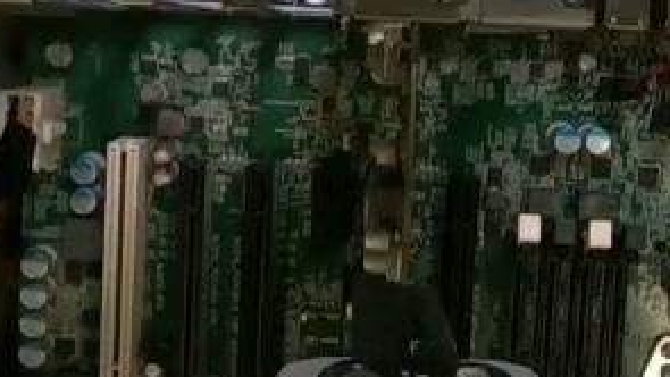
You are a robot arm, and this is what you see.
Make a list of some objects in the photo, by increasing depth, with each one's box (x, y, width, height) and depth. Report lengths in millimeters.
1. blue capacitor: [581, 123, 32, 34], 264 mm
2. blue capacitor: [545, 120, 39, 37], 266 mm
3. blue capacitor: [68, 152, 36, 34], 270 mm
4. black ram slot: [438, 173, 43, 184], 272 mm
5. black ram slot: [175, 161, 34, 216], 274 mm

